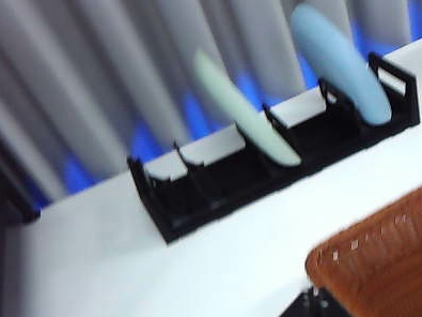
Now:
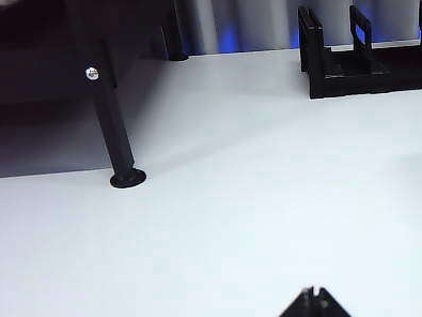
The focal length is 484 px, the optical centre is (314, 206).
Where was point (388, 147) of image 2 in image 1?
[239, 292]
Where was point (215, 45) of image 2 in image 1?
[61, 188]
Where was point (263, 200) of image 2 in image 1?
out of view
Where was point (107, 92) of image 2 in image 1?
out of view
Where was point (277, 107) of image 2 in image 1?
[139, 265]
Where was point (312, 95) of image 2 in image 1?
[166, 239]
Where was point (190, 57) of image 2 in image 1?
[42, 212]
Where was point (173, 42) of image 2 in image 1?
[22, 203]
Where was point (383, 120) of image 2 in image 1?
[230, 255]
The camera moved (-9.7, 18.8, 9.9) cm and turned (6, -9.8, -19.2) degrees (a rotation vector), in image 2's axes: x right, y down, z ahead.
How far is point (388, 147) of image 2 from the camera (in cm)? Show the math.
Match in image 1: (239, 292)
Lens distortion: small
Without the rotation = (239, 292) rotated by (-6, 9.8, 19.2) degrees = (288, 327)
Disparity in y = 327 − 147 = 180 px
Pixels from centre = 327 − 206 = 121 px
Depth = (focal length × move down − pixels from centre × move ahead) ÷ disparity = (484 × 18.8 − 121 × 9.9) ÷ 180 = (9099.2 − 1197.9) ÷ 180 = 7901.3 ÷ 180 = 43.9 cm
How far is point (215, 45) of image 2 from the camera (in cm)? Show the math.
Match in image 1: (61, 188)
Lens distortion: small
Without the rotation = (61, 188) rotated by (-6, 9.8, 19.2) degrees = (169, 174)
Disparity in y = 174 − 45 = 129 px
Pixels from centre = 174 − 206 = -32 px
Depth = (focal length × move down − pixels from centre × move ahead) ÷ disparity = (484 × 18.8 − (-32) × 9.9) ÷ 129 = (9099.2 − (-316.8)) ÷ 129 = 9416 ÷ 129 = 73.0 cm
